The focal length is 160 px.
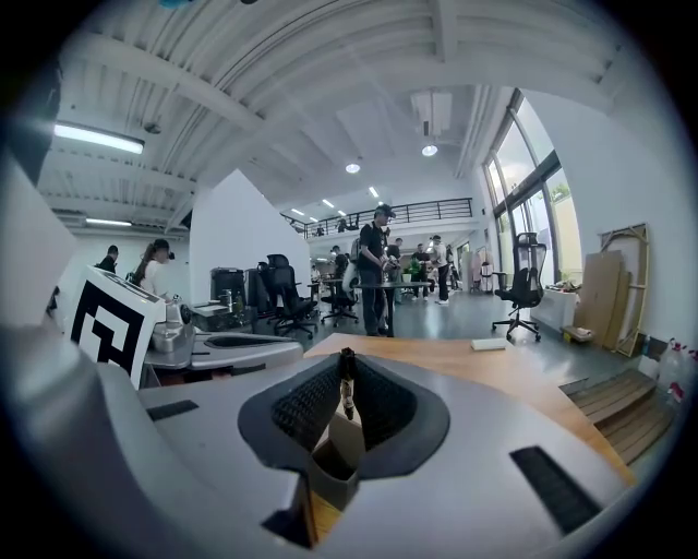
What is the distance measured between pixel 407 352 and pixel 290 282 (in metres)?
1.580

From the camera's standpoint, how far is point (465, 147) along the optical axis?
3445mm

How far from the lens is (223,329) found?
1.153m

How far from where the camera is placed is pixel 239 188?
2956mm

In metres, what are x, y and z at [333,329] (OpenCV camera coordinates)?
(-0.242, 0.791, 2.345)

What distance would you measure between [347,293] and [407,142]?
206.57 inches

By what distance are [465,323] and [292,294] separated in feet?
8.206

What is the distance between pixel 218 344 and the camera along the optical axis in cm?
12.5

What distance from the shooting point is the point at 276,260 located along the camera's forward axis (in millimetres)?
1858

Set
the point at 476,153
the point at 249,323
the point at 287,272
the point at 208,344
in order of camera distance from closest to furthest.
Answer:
the point at 208,344
the point at 249,323
the point at 287,272
the point at 476,153

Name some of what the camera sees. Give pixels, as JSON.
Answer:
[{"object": "thin dark pen", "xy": [345, 385]}]

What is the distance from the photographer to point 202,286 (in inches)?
83.85

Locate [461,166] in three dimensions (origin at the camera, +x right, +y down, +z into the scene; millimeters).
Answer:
(3750, -3640, 4269)

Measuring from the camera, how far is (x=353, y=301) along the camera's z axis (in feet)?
8.729

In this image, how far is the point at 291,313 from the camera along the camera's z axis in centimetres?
196.7

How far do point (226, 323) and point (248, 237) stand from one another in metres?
2.674

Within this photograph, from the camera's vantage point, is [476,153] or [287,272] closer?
[287,272]

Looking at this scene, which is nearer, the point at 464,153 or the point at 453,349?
the point at 453,349
